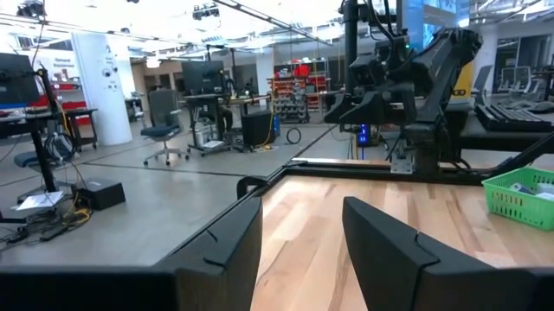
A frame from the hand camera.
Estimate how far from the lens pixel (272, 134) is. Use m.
about 5.0 m
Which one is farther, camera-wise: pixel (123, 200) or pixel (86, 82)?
pixel (86, 82)
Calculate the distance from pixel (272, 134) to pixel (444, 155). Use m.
about 4.3 m
